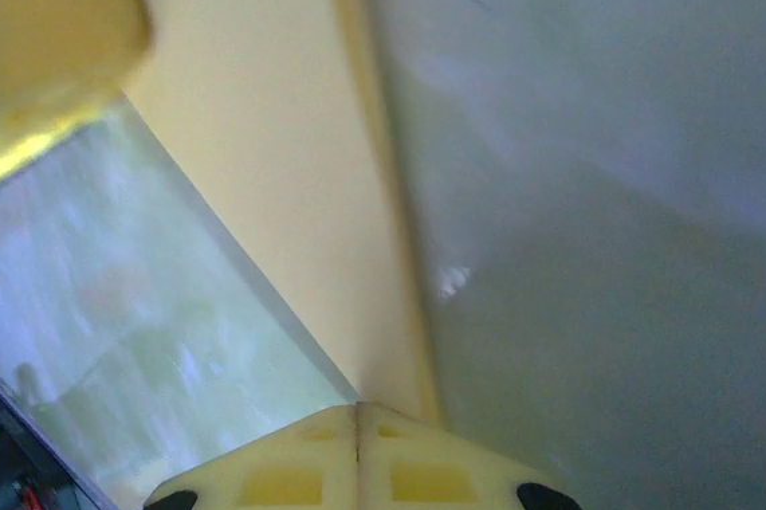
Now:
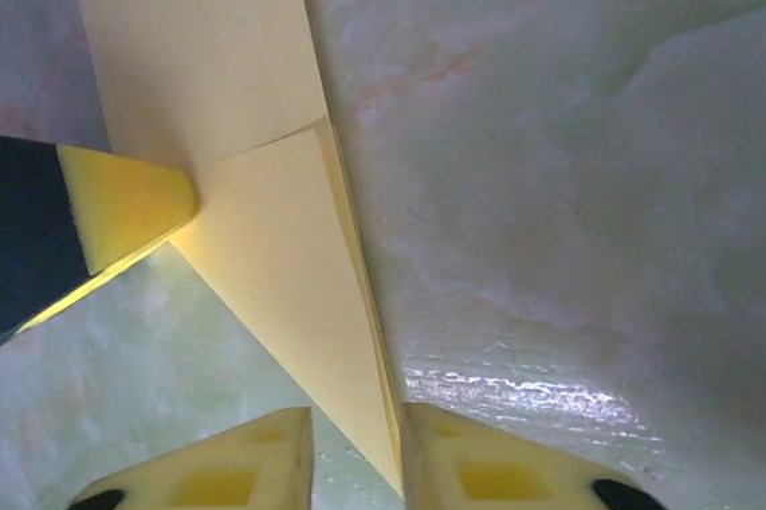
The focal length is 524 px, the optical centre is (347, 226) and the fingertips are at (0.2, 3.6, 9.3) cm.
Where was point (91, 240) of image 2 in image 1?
out of view
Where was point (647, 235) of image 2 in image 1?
out of view
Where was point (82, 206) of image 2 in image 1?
out of view
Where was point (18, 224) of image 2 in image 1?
out of view
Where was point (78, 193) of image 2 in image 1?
out of view
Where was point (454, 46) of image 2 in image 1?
out of view
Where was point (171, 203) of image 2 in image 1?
[92, 20]
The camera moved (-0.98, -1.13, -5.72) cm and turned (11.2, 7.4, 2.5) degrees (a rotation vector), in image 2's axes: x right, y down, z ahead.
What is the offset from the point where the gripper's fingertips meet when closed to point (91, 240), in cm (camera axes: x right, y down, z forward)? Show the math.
In image 1: out of view, so can't triangulate
Depth by eye ≈ 13.6 cm
Right of the camera = (x - centre x) * depth / focal length = (91 - 347) * 13.6 / 524 = -6.6 cm
Down from the camera = (y - centre y) * depth / focal length = (240 - 226) * 13.6 / 524 = 0.4 cm
Offset = (right, down, depth) - fingertips = (-6.6, 0.4, 13.6) - (0.2, 3.6, 9.3) = (-6.8, -3.2, 4.3) cm
Would closing now pinch that exact spot? no
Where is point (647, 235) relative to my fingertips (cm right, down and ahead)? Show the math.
In image 1: out of view, so can't triangulate
Depth by eye ≈ 9.7 cm
Right of the camera = (x - centre x) * depth / focal length = (647 - 347) * 9.7 / 524 = 5.6 cm
Down from the camera = (y - centre y) * depth / focal length = (235 - 226) * 9.7 / 524 = 0.2 cm
Offset = (right, down, depth) - fingertips = (5.6, 0.2, 9.7) - (0.2, 3.6, 9.3) = (5.4, -3.4, 0.4) cm
Would closing now pinch that exact spot? no
